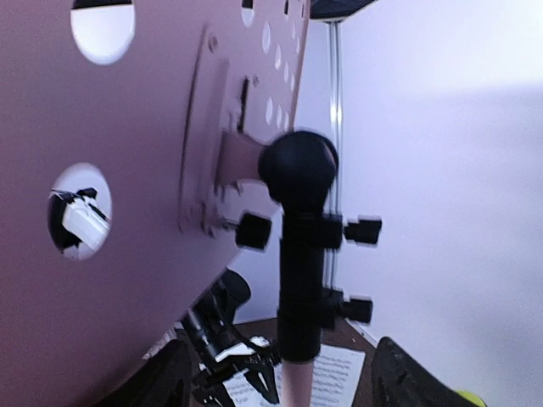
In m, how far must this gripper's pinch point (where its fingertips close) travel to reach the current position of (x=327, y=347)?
0.703

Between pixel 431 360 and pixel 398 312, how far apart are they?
156 mm

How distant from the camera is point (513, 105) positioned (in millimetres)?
356

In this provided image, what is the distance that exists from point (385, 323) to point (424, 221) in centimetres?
30.1

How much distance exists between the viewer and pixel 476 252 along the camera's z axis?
0.448 metres

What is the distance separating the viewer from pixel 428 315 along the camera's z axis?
0.549 meters

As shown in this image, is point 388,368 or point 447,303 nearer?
point 388,368

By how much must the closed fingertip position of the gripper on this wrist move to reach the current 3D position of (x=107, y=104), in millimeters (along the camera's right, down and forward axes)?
(-37, -75, -42)

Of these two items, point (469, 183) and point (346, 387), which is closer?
point (469, 183)

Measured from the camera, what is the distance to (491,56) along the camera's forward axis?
37.5 centimetres

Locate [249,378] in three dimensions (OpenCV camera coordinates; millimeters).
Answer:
(-42, 278, 392)

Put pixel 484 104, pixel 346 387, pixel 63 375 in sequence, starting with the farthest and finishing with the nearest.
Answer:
pixel 346 387 > pixel 484 104 > pixel 63 375

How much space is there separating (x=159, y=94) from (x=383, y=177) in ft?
2.359

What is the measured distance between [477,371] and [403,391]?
0.567 meters

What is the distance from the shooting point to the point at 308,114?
835mm

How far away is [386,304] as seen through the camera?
68.7cm

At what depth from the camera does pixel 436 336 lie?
1.699 ft

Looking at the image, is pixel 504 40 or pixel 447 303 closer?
pixel 504 40

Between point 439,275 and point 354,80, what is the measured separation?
60.5 centimetres

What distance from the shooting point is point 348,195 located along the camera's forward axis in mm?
865

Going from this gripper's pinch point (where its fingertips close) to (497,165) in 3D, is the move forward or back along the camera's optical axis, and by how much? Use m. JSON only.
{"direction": "forward", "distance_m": 0.311}

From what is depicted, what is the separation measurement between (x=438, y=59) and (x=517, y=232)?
1.271ft

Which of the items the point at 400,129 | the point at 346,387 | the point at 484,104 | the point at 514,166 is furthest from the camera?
the point at 400,129

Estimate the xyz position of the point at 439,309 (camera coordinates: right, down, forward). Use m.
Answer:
(0.352, 0.234, 0.522)

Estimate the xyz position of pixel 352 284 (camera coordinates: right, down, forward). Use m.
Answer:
(0.236, 0.255, 0.841)

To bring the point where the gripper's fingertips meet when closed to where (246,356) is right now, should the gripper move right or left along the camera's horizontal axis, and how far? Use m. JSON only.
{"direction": "left", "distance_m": 0.040}

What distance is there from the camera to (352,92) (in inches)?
32.20
